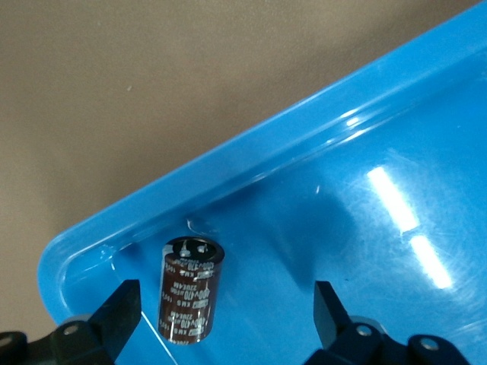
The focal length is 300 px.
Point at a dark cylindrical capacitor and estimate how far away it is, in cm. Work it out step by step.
Location: (191, 289)
Opposite edges: (186, 344), (194, 236)
Size in pixels = √((194 - 186)² + (344 - 236)²) = 108 px
True size ≈ 5.2 cm
Distance = focal length · true size / size in pixels = 300 · 5.2 / 108 = 14.4 cm
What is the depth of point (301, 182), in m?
0.142
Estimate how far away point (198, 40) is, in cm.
13.5
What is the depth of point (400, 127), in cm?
12.9
